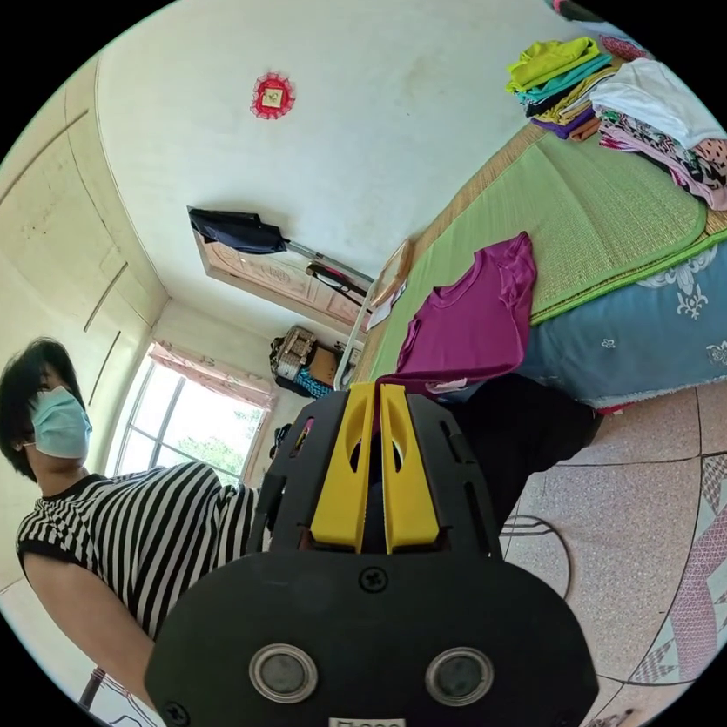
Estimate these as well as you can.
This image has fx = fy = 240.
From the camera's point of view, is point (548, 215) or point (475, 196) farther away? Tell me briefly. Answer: Point (475, 196), I'd say.
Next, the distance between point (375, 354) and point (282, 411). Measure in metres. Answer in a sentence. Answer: The distance is about 2.77 m.
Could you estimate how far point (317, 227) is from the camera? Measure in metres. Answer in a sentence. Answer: Its depth is about 1.71 m.
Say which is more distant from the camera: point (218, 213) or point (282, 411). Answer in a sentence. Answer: Point (282, 411) is further away.
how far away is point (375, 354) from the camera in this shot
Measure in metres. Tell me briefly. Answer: Somewhere near 1.36 m.
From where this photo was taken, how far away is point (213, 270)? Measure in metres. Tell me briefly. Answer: Roughly 2.69 m.
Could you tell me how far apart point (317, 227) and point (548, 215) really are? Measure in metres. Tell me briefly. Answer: ~1.64 m
